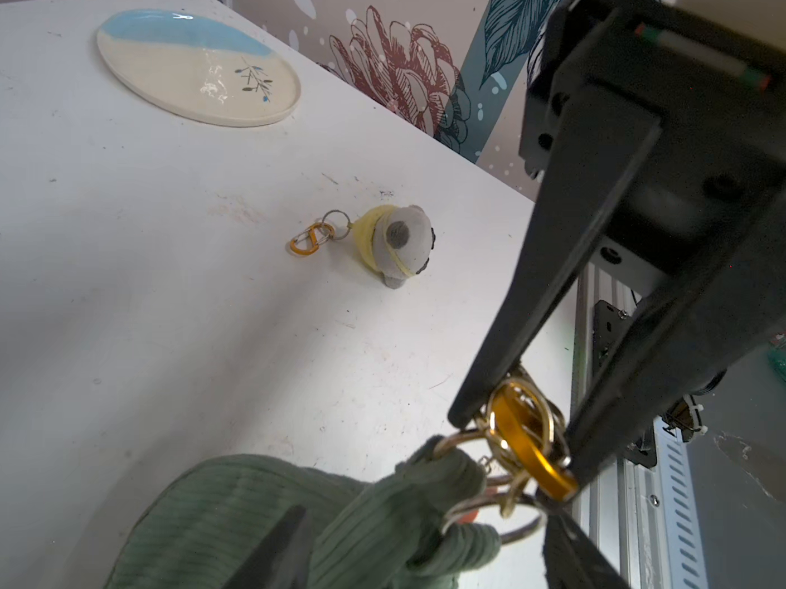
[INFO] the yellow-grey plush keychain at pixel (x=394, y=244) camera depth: 333 mm
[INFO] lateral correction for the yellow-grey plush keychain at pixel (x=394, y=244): left
